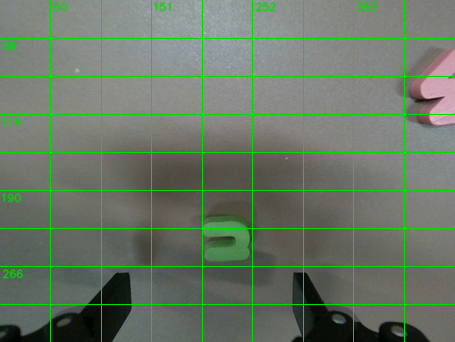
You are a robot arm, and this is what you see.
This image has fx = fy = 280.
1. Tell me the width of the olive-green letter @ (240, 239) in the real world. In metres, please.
0.023 m
